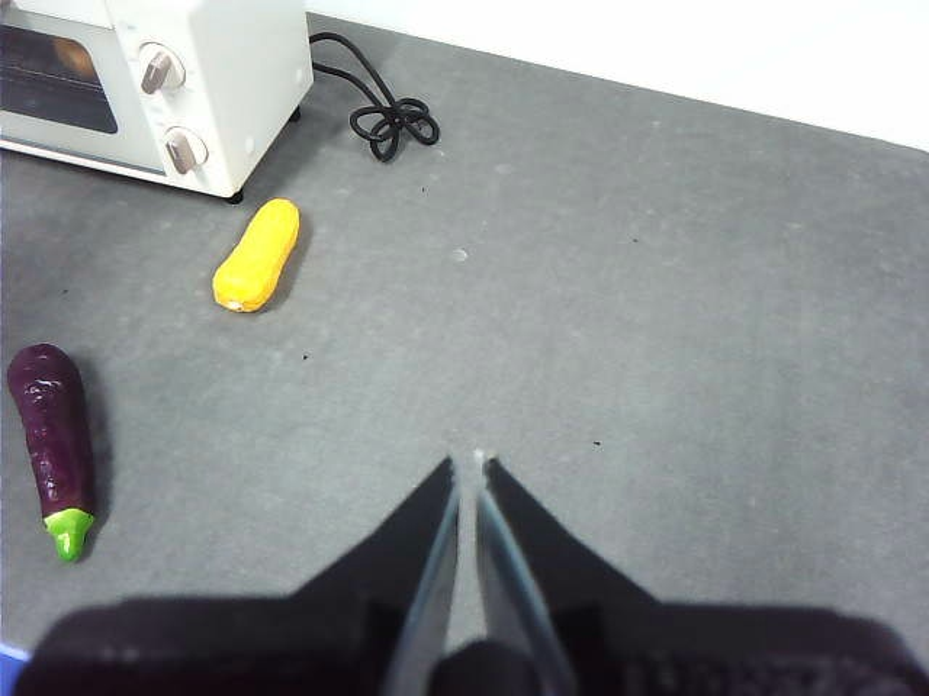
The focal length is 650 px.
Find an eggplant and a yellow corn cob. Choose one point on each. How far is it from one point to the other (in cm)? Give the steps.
Eggplant: at (44, 377), depth ≈ 46.1 cm
Yellow corn cob: at (247, 276), depth ≈ 53.8 cm
Offset in the image plane ≈ 14.0 cm
Depth offset = 53.8 - 46.1 = 7.7 cm
Total distance = √(offset in the image plane² + depth offset²) = √(14.0² + 7.7²) = 16.0 cm
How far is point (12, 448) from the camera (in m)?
0.468
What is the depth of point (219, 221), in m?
0.622
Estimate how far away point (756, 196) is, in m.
0.721
